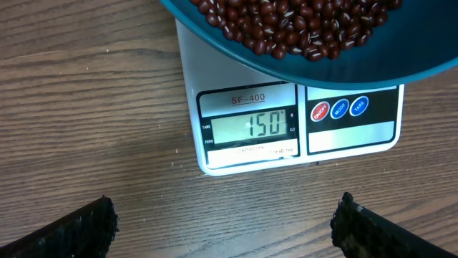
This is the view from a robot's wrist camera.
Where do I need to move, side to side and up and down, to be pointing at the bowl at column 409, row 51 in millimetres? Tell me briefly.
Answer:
That's 79mm right and 59mm up.
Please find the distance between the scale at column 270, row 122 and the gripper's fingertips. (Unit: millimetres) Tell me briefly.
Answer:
roughly 83mm
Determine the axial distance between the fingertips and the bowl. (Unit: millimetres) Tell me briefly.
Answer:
About 34mm.
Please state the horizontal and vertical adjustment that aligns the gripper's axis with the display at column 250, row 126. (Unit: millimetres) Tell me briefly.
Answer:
Move the gripper 15mm right and 3mm up.
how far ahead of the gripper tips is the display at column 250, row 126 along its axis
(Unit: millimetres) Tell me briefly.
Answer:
I'd say 76mm.
